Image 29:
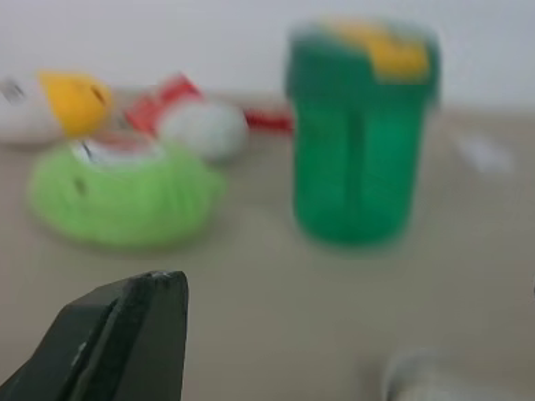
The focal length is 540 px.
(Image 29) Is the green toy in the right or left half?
left

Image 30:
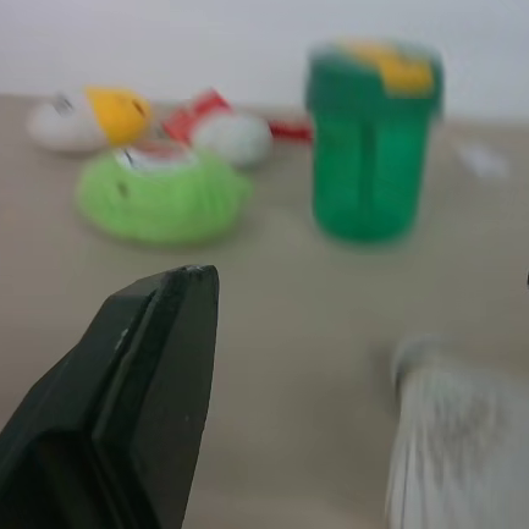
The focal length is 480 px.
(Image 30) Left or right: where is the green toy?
left

